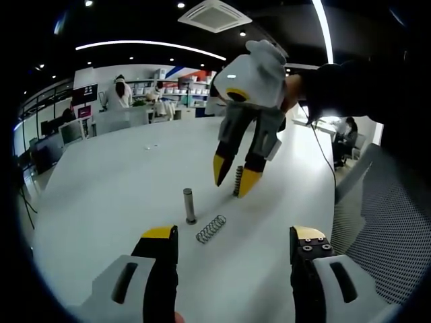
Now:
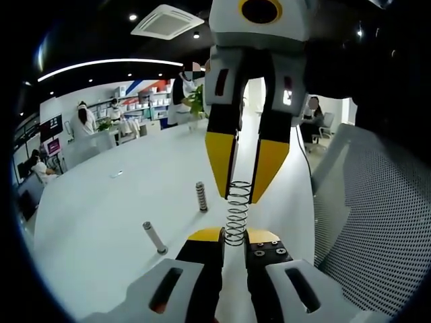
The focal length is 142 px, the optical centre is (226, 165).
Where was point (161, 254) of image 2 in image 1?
[189, 223]
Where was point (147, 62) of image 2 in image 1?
[190, 51]
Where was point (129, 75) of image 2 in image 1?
[171, 59]
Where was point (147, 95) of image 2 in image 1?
[186, 82]
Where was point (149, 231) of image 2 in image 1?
[188, 197]
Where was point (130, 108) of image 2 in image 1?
[168, 91]
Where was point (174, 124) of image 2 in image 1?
[211, 114]
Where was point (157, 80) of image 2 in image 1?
[198, 70]
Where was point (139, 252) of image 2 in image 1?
[166, 218]
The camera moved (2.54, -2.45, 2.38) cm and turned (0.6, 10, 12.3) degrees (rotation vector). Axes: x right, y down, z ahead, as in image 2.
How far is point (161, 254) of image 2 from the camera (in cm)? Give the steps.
In image 1: (189, 223)
Lens distortion: too large to triangulate
Depth by eye ≈ 16.1 cm
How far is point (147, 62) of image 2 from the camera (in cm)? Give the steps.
In image 1: (190, 51)
Lens distortion: too large to triangulate
Depth by eye ≈ 299.4 cm
